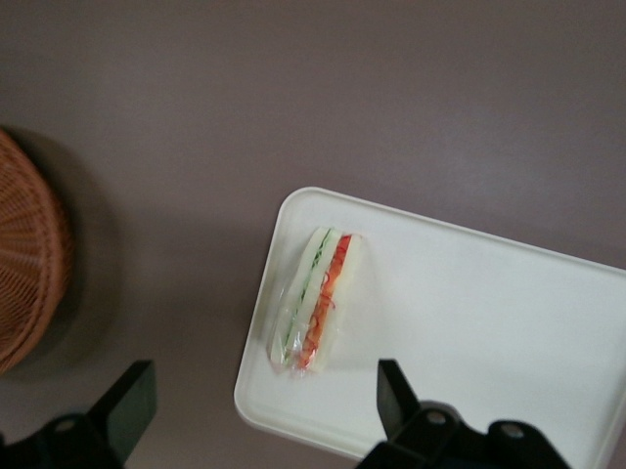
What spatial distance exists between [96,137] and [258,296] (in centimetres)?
25.2

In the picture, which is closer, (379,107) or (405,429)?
(405,429)

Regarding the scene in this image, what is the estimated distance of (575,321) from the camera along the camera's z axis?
15.05 inches

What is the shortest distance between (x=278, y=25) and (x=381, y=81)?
0.121m

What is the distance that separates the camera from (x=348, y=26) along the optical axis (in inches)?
14.91

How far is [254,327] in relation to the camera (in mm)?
418

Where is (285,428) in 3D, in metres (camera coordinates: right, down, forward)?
(-0.035, 0.213, 0.426)

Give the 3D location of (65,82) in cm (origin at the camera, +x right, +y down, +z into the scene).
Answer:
(-27.5, -17.3, 41.4)

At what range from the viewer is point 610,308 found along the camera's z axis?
0.378 m

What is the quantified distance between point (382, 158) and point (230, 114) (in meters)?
0.167

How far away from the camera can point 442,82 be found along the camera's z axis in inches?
14.75

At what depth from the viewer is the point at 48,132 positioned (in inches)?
16.59

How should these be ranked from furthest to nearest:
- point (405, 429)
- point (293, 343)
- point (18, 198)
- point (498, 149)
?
point (18, 198) → point (498, 149) → point (293, 343) → point (405, 429)

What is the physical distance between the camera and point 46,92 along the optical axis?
1.367ft

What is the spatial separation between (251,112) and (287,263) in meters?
0.163

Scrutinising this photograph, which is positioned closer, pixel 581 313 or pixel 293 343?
pixel 293 343

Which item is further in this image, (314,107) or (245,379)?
(245,379)

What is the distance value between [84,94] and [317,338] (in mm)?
364

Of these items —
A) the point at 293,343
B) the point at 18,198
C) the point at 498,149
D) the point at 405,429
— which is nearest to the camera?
the point at 405,429

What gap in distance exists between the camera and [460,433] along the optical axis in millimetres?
102

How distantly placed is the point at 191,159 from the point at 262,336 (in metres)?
0.208

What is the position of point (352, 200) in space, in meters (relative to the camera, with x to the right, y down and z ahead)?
(0.038, -0.040, 0.394)

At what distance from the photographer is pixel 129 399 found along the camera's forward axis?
0.121 m
